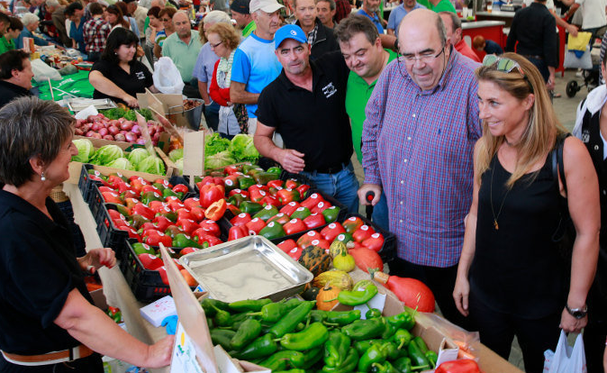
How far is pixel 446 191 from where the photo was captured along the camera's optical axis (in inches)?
99.8

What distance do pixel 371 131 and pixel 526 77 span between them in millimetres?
1196

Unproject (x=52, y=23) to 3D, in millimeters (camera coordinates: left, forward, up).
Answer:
(7565, 15106, 4904)

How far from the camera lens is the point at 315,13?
5247mm

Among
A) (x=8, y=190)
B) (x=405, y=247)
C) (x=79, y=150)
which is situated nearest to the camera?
(x=8, y=190)

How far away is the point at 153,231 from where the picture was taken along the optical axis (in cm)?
285

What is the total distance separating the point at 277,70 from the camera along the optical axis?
4712 millimetres

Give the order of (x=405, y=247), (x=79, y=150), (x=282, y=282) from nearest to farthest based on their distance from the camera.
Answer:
(x=282, y=282), (x=405, y=247), (x=79, y=150)

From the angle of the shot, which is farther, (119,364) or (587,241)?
(119,364)

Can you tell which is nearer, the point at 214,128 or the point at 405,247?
the point at 405,247

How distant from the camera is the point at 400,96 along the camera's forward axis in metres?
2.68

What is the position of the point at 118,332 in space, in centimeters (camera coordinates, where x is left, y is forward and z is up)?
(67, 181, -53)

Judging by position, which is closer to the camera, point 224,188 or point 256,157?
point 224,188

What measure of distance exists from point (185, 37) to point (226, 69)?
1.95 meters

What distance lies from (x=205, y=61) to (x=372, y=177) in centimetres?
386

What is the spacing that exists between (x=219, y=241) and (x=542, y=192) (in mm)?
1732

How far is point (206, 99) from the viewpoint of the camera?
260 inches

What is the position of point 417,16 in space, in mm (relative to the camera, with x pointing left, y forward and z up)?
(-564, 2449, 841)

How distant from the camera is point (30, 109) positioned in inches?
70.9

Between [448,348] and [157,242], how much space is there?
1750mm

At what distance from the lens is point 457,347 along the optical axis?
1663 millimetres

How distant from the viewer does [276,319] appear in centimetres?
177

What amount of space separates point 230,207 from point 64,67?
747cm
